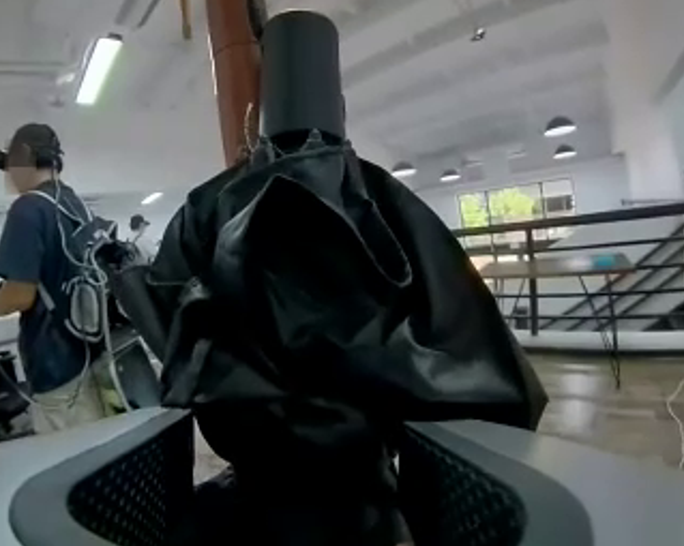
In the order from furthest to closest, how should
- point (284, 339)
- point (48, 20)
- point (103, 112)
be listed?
point (103, 112) → point (48, 20) → point (284, 339)

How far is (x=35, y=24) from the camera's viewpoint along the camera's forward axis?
114.4 cm

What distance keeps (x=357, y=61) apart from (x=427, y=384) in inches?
178.67

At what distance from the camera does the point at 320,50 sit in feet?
0.351

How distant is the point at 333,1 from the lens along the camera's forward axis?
8.448 ft

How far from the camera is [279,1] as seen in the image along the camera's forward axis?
225.7 cm

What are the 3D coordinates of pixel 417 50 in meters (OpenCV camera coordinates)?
(0.966, -2.644, 3.378)

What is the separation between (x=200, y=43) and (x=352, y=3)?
1.602 meters

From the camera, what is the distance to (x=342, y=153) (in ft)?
0.331

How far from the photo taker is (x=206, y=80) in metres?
3.272

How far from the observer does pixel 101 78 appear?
1.999 meters

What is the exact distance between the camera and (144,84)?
3018mm

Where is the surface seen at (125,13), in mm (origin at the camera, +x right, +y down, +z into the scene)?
(-1348, -1663, 1418)

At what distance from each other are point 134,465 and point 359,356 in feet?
0.224

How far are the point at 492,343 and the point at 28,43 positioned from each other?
9.653 ft

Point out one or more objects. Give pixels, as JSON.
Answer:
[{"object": "black fabric", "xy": [303, 324]}]

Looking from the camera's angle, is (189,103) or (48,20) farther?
(189,103)

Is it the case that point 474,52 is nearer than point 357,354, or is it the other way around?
point 357,354
